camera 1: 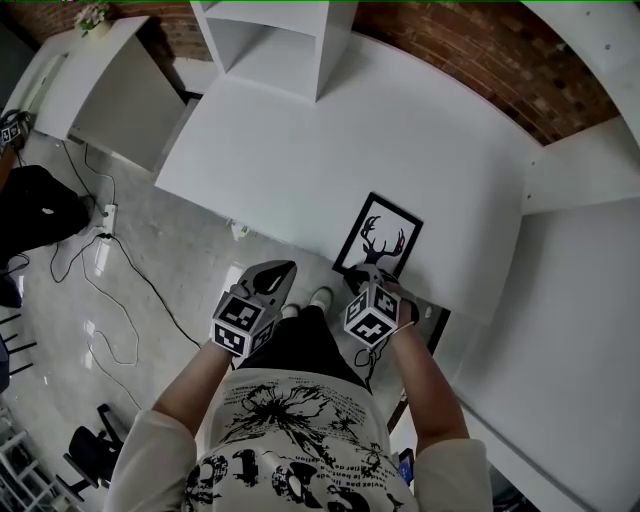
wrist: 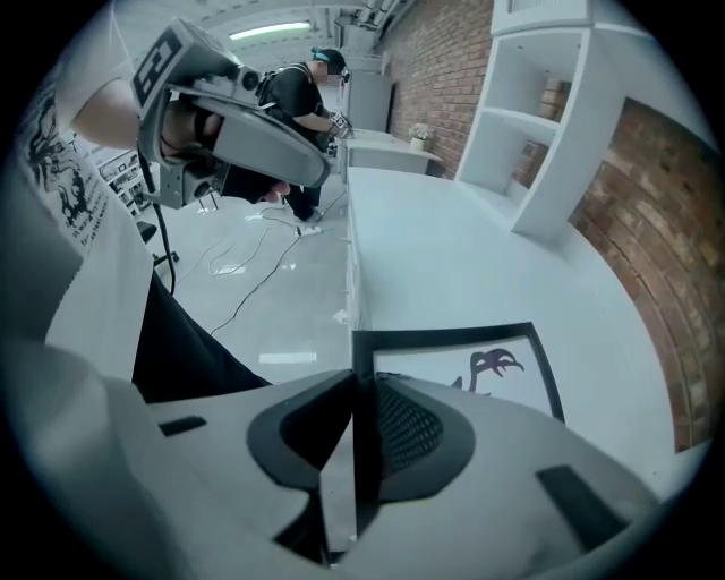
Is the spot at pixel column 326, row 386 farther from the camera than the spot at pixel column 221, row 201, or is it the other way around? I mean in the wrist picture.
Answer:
spot at pixel column 221, row 201
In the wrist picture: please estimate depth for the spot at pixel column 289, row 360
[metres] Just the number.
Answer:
0.802
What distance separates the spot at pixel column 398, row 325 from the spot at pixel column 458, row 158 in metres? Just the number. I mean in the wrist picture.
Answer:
1.129
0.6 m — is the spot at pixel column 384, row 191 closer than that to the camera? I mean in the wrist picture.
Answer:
yes
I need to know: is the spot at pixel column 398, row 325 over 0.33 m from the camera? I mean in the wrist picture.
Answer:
no
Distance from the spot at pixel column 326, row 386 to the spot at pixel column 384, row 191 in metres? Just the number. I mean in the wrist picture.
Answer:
0.370
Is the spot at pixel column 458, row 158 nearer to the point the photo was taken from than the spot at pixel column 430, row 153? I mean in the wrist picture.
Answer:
yes
